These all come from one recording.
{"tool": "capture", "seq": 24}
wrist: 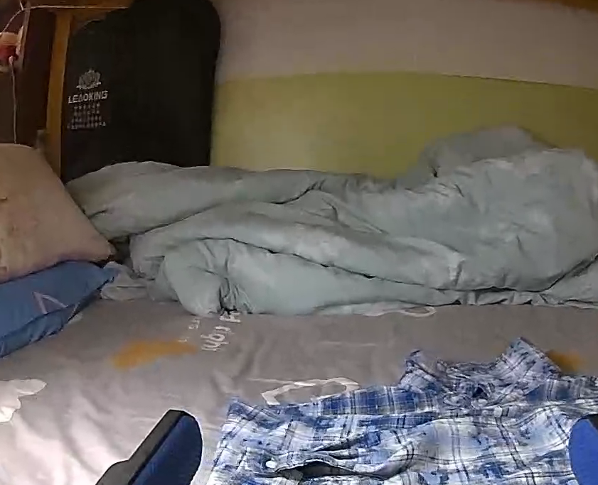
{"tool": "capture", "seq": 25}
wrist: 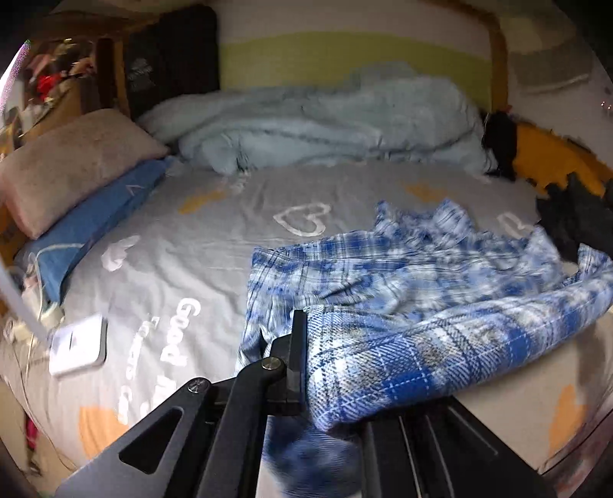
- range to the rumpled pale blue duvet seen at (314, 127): 63 cm.
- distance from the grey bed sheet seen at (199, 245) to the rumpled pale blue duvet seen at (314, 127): 49 cm.
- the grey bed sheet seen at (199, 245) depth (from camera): 40 cm.
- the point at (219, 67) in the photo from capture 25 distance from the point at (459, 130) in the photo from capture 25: 105 cm.
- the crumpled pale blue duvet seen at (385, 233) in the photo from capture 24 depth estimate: 88 cm.
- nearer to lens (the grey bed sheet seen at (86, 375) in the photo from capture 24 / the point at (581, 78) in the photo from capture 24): The grey bed sheet seen at (86, 375) in the photo from capture 24.
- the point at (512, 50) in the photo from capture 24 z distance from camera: 110 cm.
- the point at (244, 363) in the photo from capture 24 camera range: 62 cm.
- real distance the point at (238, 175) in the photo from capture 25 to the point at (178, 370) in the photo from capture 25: 59 cm.
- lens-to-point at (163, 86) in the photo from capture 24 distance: 116 cm.
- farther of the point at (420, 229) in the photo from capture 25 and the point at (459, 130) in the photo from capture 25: The point at (459, 130) in the photo from capture 25.
